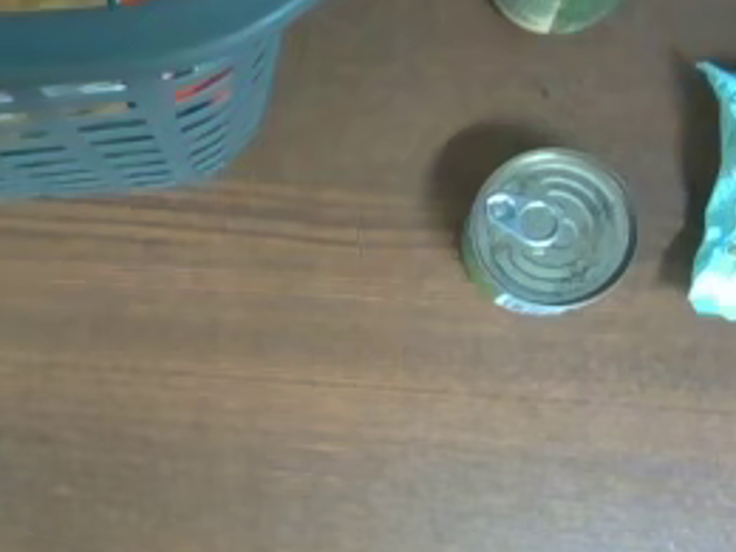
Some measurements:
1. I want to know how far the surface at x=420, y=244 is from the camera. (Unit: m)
About 0.484 metres.
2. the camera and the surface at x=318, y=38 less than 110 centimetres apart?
yes
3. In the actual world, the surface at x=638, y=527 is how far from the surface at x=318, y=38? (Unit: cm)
Roughly 29.2 centimetres in a straight line.
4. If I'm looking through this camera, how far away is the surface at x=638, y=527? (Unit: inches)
18.5 inches from the camera.
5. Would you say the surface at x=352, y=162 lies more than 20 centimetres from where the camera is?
yes
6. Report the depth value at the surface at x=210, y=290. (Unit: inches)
About 18.6 inches from the camera.
